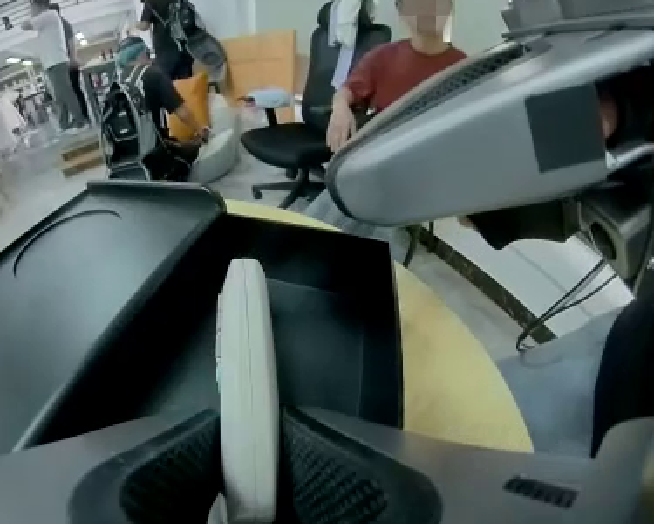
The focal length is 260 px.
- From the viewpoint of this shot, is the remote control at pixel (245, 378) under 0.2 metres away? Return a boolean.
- true
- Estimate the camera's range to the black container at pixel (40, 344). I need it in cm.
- I'd say 8.2 centimetres.
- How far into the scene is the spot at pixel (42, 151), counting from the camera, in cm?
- It's roughly 208.7 centimetres from the lens.
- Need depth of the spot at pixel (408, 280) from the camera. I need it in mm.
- Around 261 millimetres.
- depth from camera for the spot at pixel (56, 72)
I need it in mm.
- It's roughly 1744 millimetres from the lens.
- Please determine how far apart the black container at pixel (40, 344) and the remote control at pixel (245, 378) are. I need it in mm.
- They're about 119 millimetres apart.
